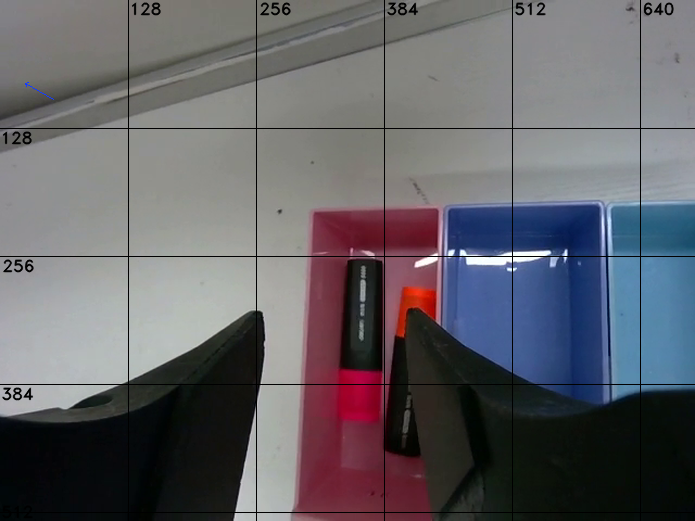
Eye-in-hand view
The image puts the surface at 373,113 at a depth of 0.317 metres.
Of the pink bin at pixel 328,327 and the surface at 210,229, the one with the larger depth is the surface at 210,229.
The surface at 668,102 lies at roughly 0.260 metres from the camera.
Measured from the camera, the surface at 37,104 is 0.432 metres away.
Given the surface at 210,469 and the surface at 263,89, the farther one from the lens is the surface at 263,89.
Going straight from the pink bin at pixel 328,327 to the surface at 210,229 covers 0.145 metres.
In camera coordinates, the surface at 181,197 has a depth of 0.357 metres.
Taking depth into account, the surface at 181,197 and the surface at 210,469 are 0.305 metres apart.
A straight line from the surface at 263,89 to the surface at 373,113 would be 0.098 metres long.
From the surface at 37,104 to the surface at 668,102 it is 0.545 metres.
